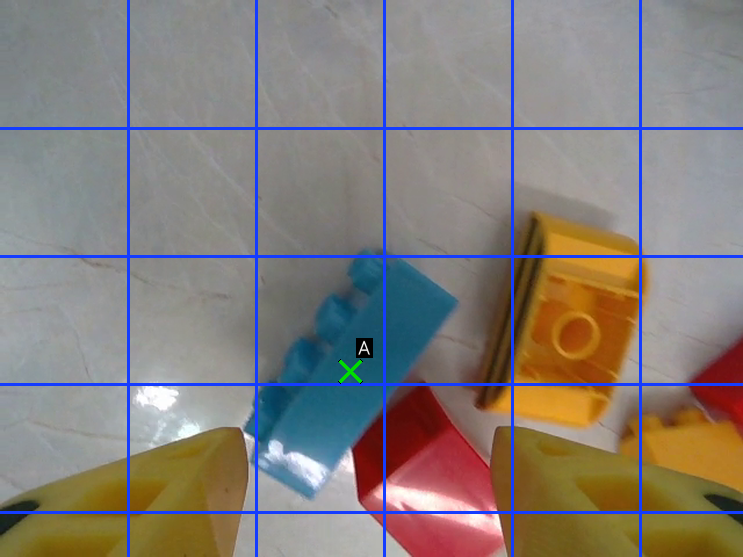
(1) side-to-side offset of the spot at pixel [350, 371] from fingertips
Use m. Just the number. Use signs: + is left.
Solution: +0.004
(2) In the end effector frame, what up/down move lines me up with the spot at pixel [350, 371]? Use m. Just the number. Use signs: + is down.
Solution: -0.002
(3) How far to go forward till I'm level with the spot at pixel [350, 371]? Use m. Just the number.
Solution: 0.024
